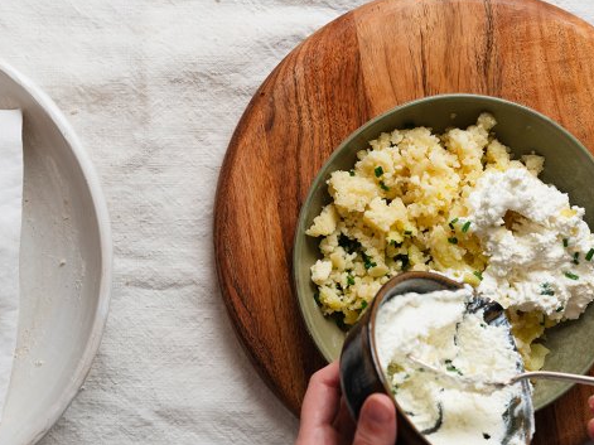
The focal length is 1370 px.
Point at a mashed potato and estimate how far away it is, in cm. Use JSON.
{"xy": [413, 219], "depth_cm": 76.7}
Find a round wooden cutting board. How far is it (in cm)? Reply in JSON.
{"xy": [457, 63], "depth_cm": 80.8}
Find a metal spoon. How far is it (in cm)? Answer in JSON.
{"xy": [558, 376], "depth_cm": 71.4}
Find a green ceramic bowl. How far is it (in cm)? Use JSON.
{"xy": [558, 173], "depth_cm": 78.5}
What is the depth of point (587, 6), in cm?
85.6
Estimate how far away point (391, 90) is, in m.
0.81
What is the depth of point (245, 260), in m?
0.80
